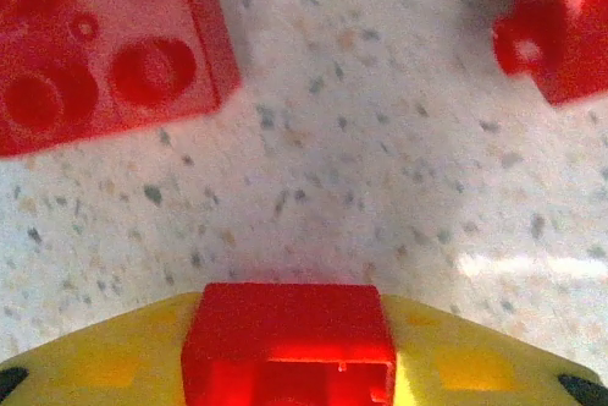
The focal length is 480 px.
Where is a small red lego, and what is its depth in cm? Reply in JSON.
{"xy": [288, 349], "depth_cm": 7.1}
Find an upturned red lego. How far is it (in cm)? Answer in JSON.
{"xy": [70, 14], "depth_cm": 6.4}
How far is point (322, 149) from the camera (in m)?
0.087
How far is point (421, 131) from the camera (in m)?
0.085
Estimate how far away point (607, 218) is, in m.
0.087
